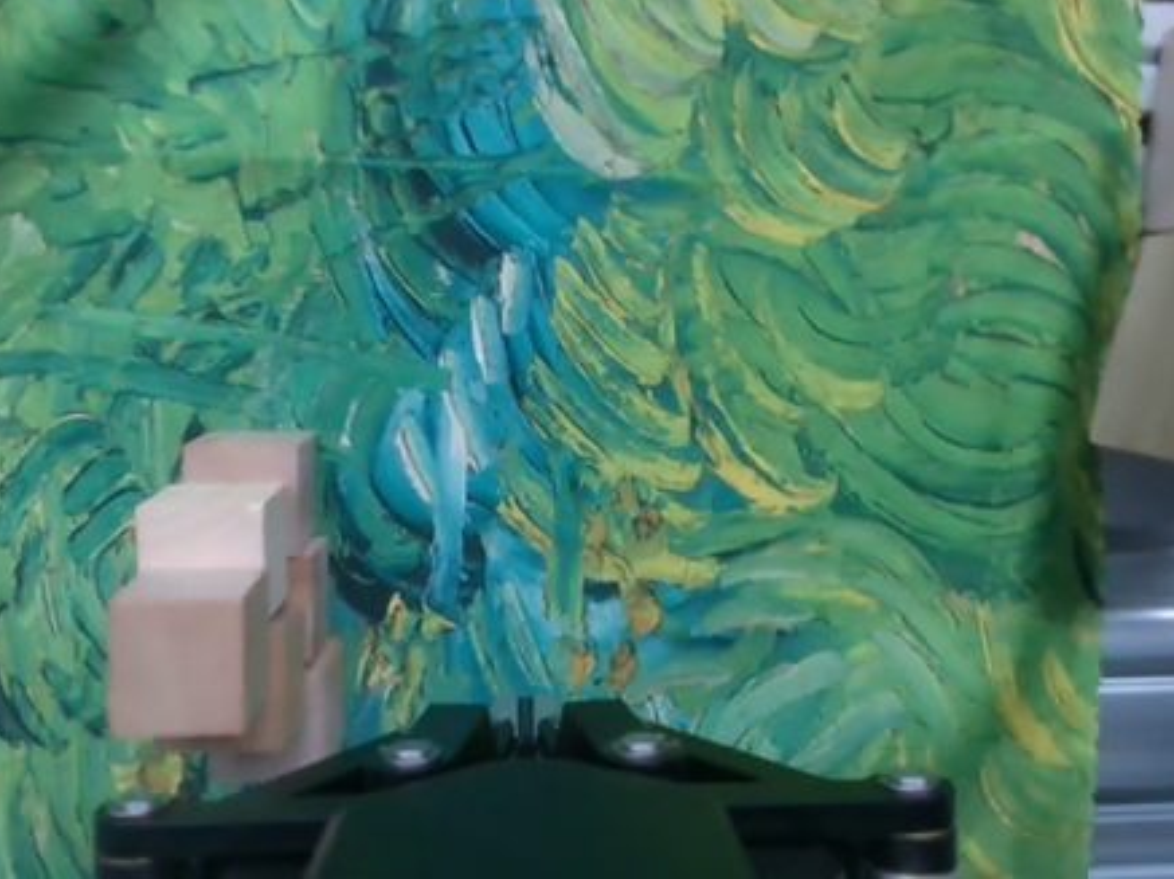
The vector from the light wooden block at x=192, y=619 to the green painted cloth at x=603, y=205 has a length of 161 millimeters.
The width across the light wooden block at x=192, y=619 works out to 35 millimeters.
